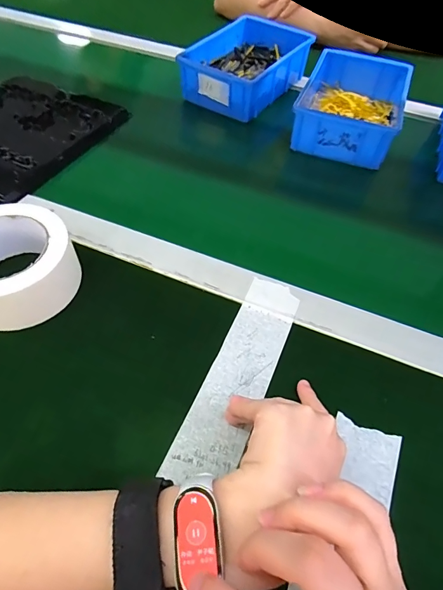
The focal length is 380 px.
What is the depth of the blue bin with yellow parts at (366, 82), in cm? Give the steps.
Endpoints: (363, 54), (338, 162)
Actual size ~ 16.4 cm
Size in pixels = sqrt((363 - 338)**2 + (162 - 54)**2) = 111 px
Distance from the camera = focal length * actual size / size in pixels = 380 * 16.4 / 111 = 56.1 cm
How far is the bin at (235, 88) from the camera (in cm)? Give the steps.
Endpoints: (190, 46), (296, 82)
Actual size ~ 18.4 cm
Size in pixels = sqrt((296 - 190)**2 + (82 - 46)**2) = 112 px
Distance from the camera = focal length * actual size / size in pixels = 380 * 18.4 / 112 = 62.4 cm
